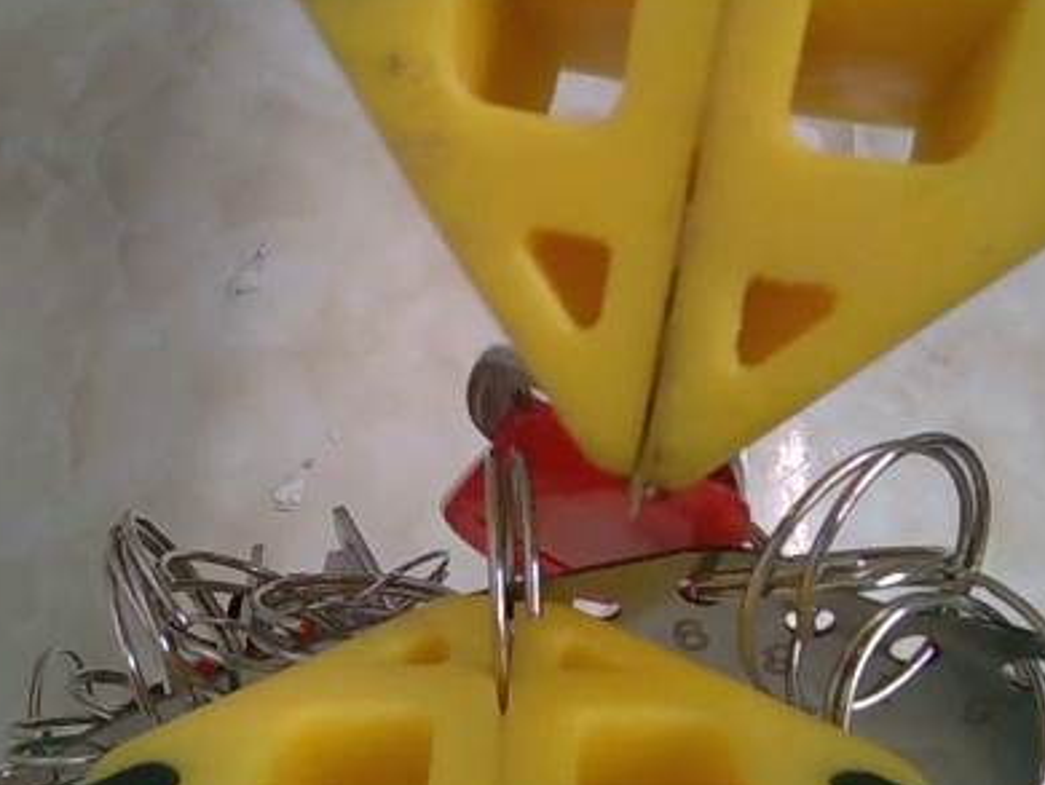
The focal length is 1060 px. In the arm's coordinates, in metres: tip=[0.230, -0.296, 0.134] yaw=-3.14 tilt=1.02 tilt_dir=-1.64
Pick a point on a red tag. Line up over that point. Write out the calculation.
Red tag: pixel (689, 518)
Going straight down, the gripper lands at: (505, 658)
Error right in the image ≈ 0.023 m
Error up in the image ≈ 0.019 m
Image right, in the arm's axes = (cos(yaw), sin(yaw)) = (cos(-3.14), sin(-3.14)) = (-1.000, -0.002)
Image up, in the arm's axes = (-sin(yaw), cos(yaw)) = (0.002, -1.000)
Move = error right × image right + error up × image up = 0.023 × (-1.000, -0.002) + 0.019 × (0.002, -1.000) = (-0.023, -0.019) m
Target = tip + move = (0.230, -0.296) + (-0.023, -0.019) = (0.207, -0.315) m
Length of the move = √((-0.023)² + (-0.019)²) = 0.030 m
Lined up before moving (within 0.02 m)? 0.030 ≥ 0.02, so no
